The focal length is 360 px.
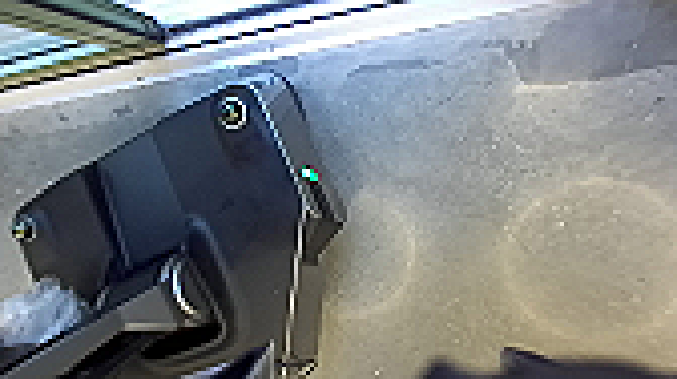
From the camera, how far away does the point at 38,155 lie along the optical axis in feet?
3.390

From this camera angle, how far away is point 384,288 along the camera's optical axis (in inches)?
36.12

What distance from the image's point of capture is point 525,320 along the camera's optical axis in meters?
0.858

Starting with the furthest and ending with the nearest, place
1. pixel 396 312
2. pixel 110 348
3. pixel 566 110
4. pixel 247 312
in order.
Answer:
pixel 396 312
pixel 566 110
pixel 247 312
pixel 110 348

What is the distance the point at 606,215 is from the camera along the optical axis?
802 mm

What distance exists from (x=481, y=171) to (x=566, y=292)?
34.2cm

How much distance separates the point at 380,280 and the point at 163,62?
2.514 feet

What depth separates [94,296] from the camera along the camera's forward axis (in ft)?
2.330

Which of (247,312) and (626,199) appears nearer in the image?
(247,312)

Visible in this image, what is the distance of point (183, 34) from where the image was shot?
2.897 ft

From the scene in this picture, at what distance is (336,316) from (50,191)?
0.668 m

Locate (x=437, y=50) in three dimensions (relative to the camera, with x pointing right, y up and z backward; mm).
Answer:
(219, 307, -798)

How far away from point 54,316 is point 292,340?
37.0 cm

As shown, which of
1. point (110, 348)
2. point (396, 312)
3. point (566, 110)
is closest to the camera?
point (110, 348)

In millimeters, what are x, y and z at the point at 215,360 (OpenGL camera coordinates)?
(-203, -285, -606)

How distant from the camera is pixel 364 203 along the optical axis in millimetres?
890

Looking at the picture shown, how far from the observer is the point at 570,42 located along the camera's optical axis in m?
0.754

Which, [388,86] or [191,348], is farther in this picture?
[388,86]

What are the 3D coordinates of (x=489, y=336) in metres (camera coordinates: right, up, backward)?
(0.345, -0.333, -0.825)

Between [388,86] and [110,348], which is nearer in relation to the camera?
[110,348]

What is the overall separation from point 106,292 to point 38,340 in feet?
0.400

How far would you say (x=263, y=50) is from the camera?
0.852 metres

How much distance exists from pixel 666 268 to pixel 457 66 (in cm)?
63.7
